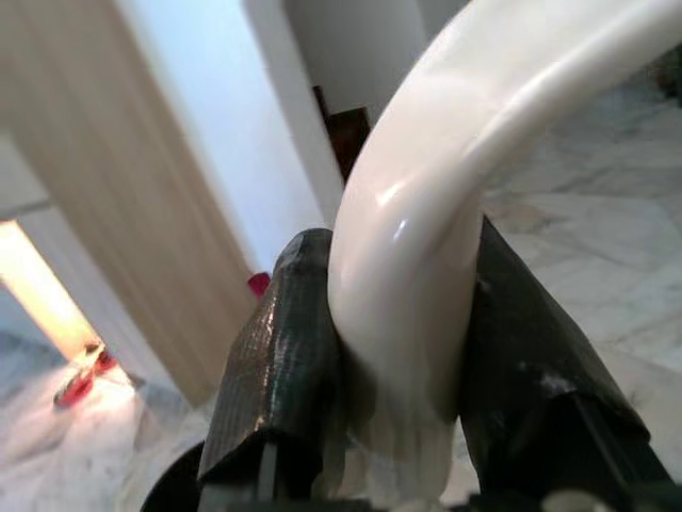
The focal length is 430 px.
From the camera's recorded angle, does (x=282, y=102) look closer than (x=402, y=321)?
No

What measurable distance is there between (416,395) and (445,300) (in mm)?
17

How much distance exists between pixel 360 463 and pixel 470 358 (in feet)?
0.10

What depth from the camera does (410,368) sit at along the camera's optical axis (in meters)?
0.06

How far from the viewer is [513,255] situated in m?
0.08

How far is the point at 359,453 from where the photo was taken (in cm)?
7.5

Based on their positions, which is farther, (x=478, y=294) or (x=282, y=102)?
(x=282, y=102)

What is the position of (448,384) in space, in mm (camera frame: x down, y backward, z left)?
(21, -65, -16)

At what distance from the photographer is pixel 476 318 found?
0.207 feet

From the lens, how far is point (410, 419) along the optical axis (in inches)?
2.64

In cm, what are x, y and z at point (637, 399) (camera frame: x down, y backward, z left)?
(33.1, -92.8, -63.5)

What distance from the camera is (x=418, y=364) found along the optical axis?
0.06 meters

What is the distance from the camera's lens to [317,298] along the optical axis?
0.07m

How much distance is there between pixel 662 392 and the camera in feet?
3.04

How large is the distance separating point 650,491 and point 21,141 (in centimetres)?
121.5

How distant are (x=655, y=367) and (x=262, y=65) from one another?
1145 millimetres

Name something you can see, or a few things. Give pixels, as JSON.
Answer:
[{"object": "dustpan handle", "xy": [426, 268]}]
